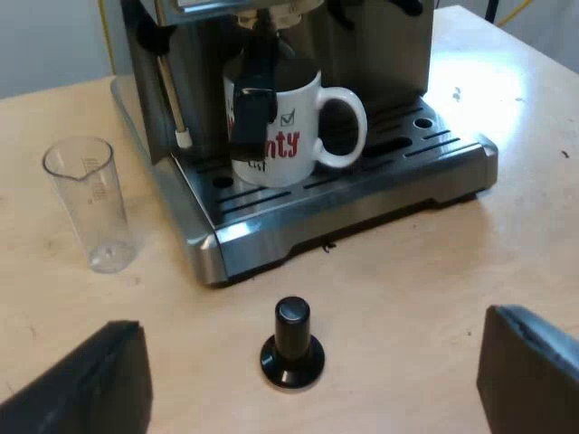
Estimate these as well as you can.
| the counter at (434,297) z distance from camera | 0.475 m |
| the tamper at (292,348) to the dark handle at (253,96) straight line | 0.177 m |
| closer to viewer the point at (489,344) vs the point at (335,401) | The point at (489,344) |
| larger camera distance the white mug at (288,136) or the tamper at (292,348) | The white mug |
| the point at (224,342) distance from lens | 0.438 m |
